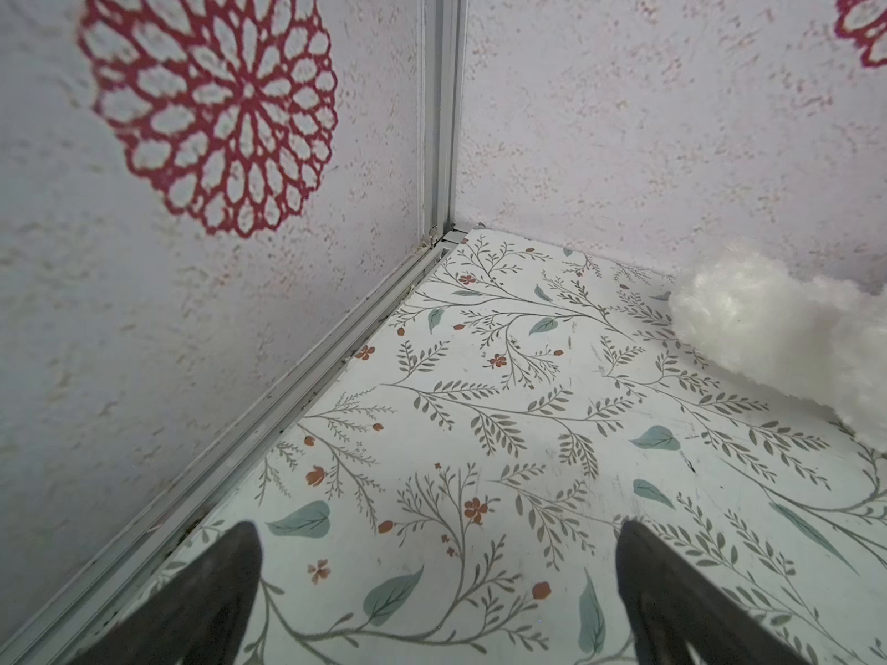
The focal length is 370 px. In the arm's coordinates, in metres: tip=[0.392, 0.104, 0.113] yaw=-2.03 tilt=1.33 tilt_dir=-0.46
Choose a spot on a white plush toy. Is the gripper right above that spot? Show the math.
White plush toy: at (858, 357)
Spot straight below the gripper: (442, 646)
Gap right in the image ≈ 0.182 m
Gap up in the image ≈ 0.076 m
Image right, in the arm's axes = (cos(yaw), sin(yaw)) = (cos(-2.03), sin(-2.03)) = (-0.443, -0.896)
Image up, in the arm's axes = (-sin(yaw), cos(yaw)) = (0.896, -0.443)
Move = gap right × image right + gap up × image up = 0.182 × (-0.443, -0.896) + 0.076 × (0.896, -0.443) = (-0.013, -0.197) m
New position = tip + move = (0.392, 0.104) + (-0.013, -0.197) = (0.379, -0.093) m
Distance to move = √((-0.013)² + (-0.197)²) = 0.197 m
Lined up (within 0.02 m)? 0.197 ≥ 0.02, so no
